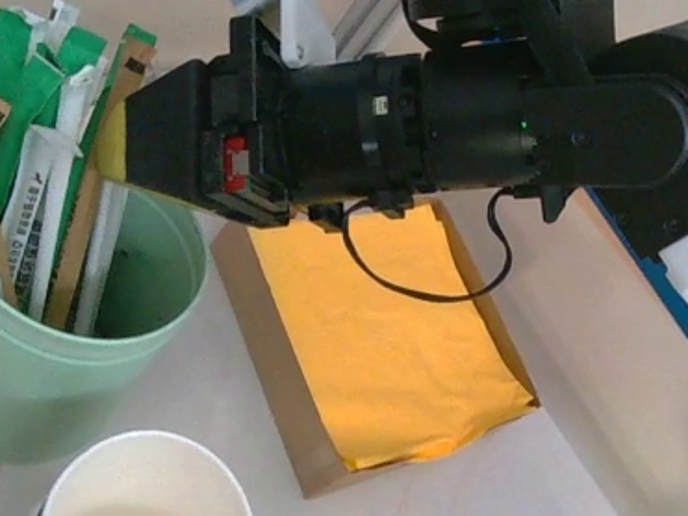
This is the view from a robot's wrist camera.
The green cup @ (38, 392) is how far from the camera? around 34.7 cm
The surface at (546, 65) is how far from the camera? around 24.4 cm
The surface at (395, 173) is how far from the camera? around 28.4 cm
